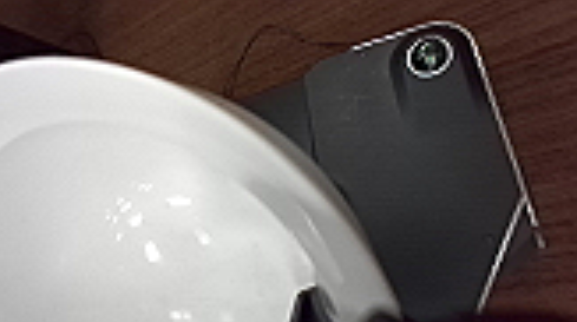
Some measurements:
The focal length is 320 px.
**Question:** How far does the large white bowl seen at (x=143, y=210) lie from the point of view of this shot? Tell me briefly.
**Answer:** Close to 6.1 inches.

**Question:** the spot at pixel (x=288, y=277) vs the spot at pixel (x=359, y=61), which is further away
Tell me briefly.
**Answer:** That would be the spot at pixel (x=359, y=61).

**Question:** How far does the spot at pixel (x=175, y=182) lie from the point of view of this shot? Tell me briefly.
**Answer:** Maybe 5.8 inches.

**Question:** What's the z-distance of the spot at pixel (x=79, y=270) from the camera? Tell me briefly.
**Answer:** That's 6.1 inches.

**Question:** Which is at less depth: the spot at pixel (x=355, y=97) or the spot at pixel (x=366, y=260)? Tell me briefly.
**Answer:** The spot at pixel (x=366, y=260) sits closer.

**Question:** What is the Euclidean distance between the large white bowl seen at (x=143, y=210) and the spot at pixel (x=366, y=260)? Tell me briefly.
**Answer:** The distance is about 4.2 inches.

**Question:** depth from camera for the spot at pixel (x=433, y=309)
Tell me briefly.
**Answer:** It's about 13.8 inches away.

